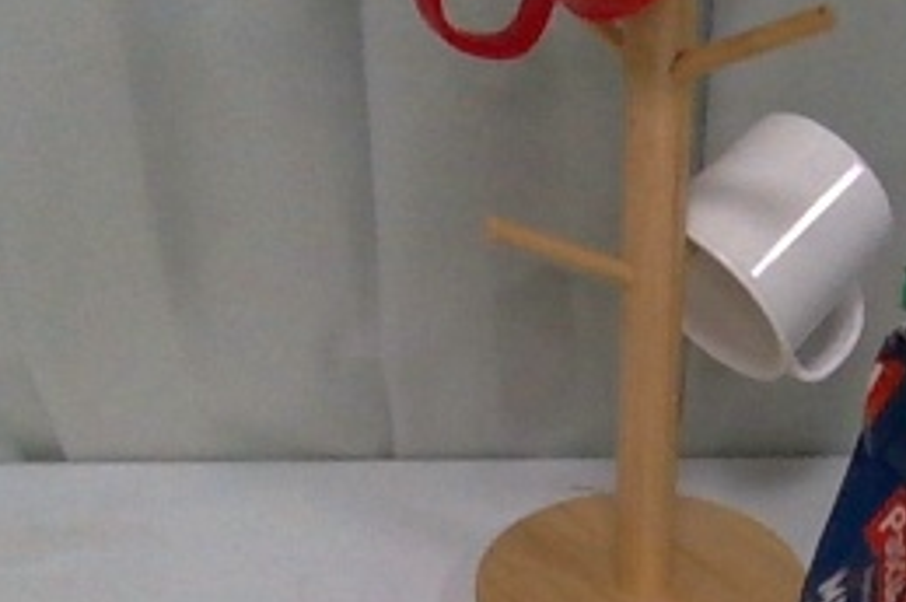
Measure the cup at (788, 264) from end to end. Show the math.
Physical size ≈ 9.0 cm
Edge pixels: (788, 113), (788, 372)
Size in pixels = 372 - 113 = 259 px
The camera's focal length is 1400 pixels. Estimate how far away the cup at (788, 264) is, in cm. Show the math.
Depth = focal length · physical size / size in pixels = 1400 · 9.0 / 259 = 48.6 cm
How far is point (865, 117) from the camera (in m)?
0.523
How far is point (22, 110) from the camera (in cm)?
50.2
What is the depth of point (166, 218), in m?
0.536
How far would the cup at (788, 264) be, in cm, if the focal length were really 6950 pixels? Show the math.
Depth = focal length · physical size / size in pixels = 6950 · 9.0 / 259 = 241.5 cm
